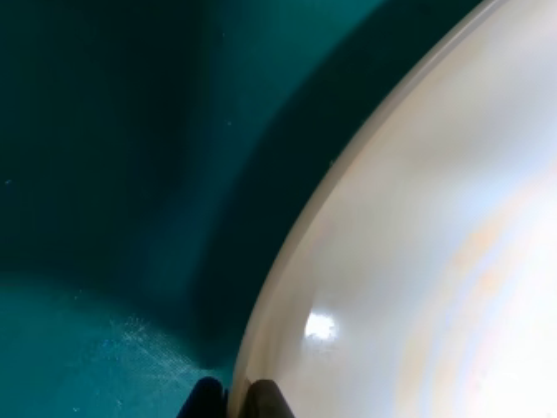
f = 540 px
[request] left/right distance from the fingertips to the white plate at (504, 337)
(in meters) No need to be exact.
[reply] 0.05 m right
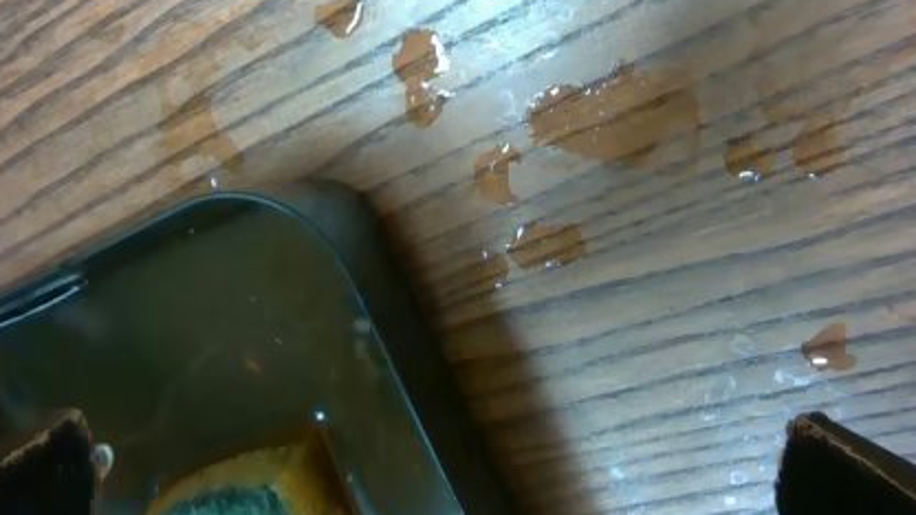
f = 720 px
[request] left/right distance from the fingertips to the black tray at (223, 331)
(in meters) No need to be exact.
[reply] 0.06 m left
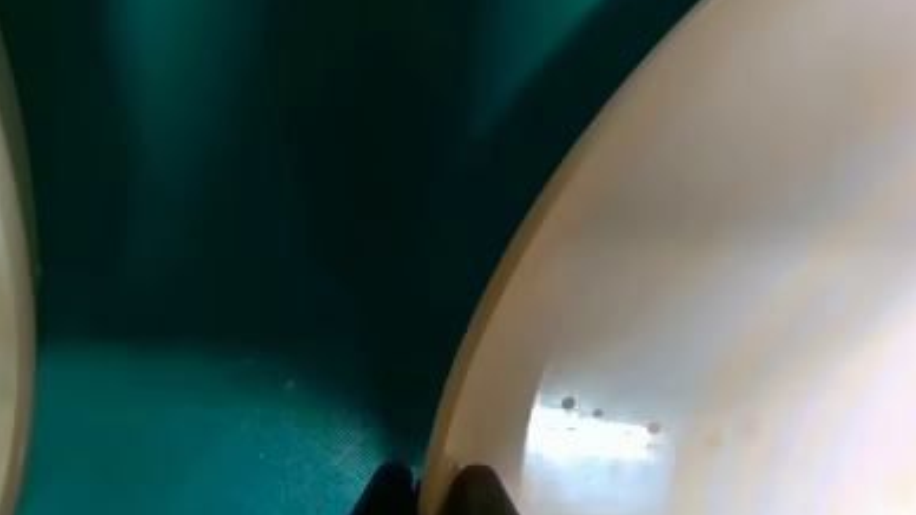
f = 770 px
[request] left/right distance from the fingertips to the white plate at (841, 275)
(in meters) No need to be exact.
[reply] 0.05 m right
